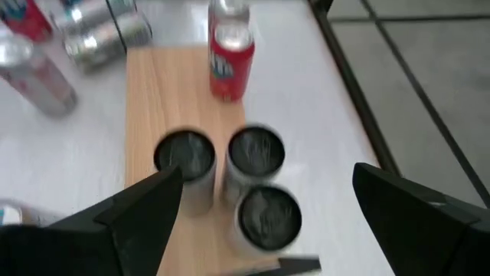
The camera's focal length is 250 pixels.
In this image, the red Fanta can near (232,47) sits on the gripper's left.
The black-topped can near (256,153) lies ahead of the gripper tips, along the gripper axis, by 4.5 inches.
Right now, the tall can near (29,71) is 15.9 inches from the gripper tips.
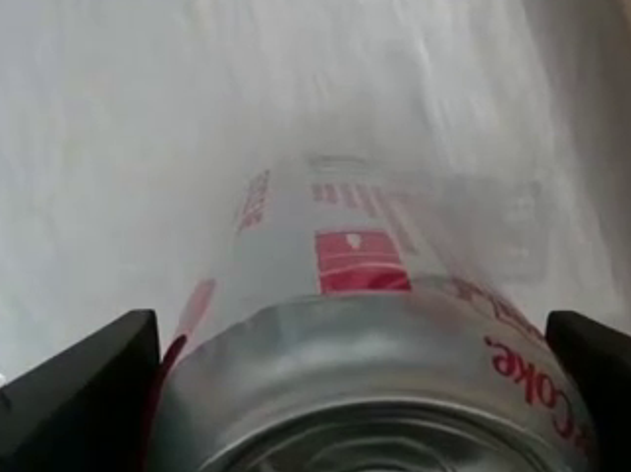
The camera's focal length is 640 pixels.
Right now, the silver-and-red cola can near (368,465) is 1.5 inches from the gripper tips.
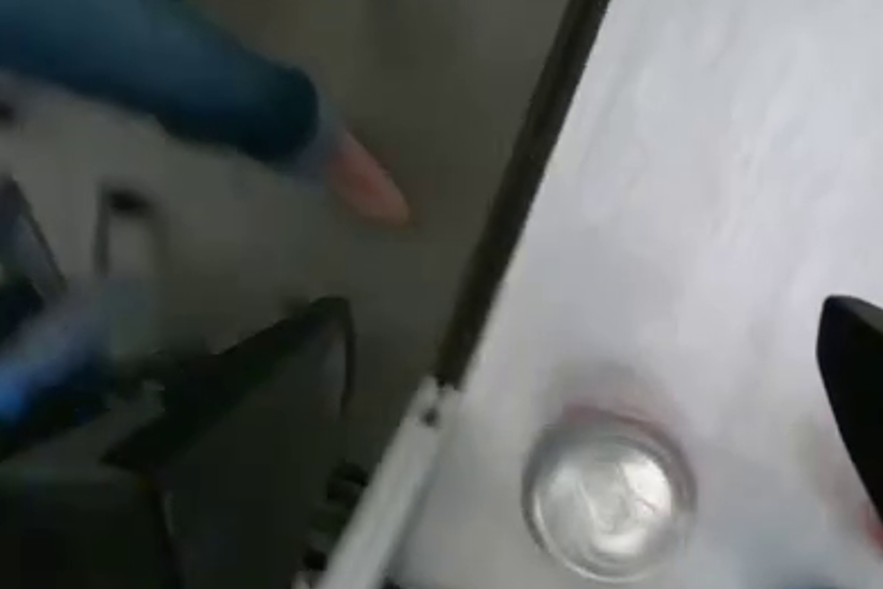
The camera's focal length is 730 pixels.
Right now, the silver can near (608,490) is 11.7 inches from the gripper tips.
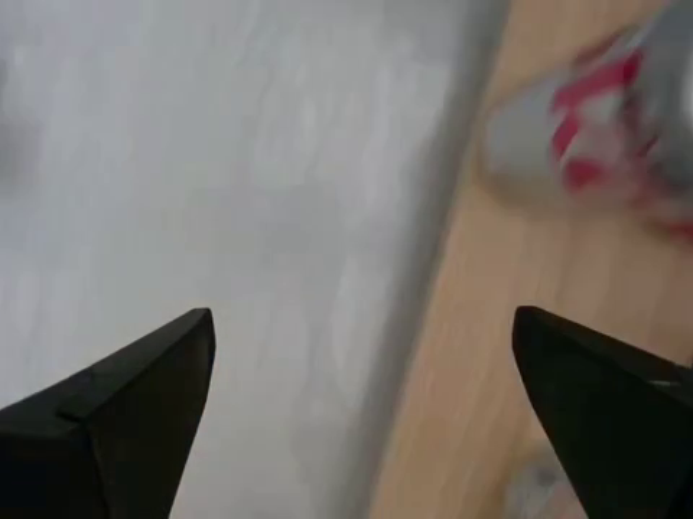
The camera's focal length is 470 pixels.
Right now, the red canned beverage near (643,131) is 3.7 inches from the gripper tips.
